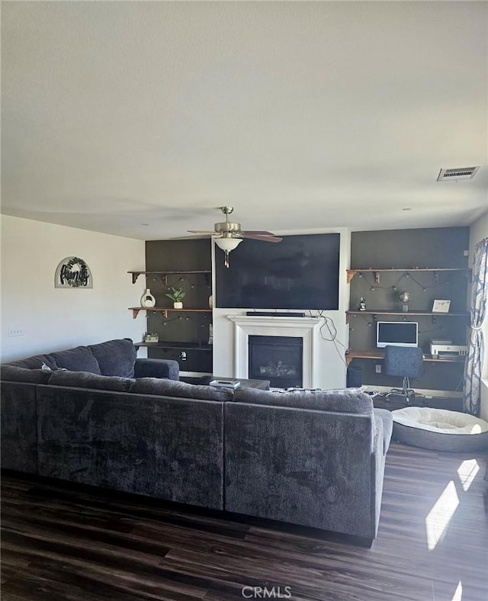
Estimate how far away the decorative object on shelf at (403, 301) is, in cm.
607.0
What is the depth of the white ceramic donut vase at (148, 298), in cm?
714.5
